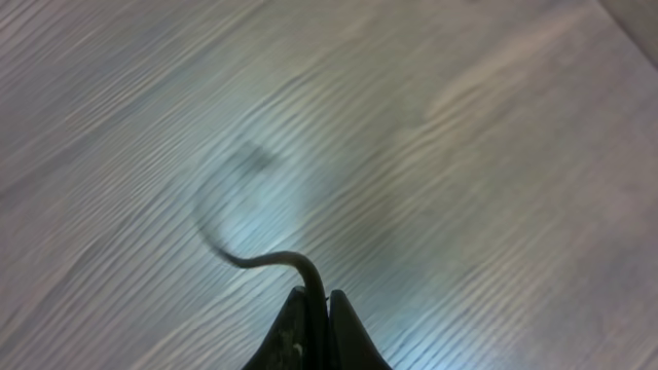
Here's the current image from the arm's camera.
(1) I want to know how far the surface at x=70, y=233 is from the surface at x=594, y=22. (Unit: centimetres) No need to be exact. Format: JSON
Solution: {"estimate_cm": 63}
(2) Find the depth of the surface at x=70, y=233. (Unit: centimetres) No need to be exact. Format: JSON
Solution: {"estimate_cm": 34}
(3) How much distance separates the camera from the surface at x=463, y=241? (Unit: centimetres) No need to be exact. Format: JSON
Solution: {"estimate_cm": 36}
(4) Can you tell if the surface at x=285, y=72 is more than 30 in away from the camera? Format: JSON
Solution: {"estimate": false}
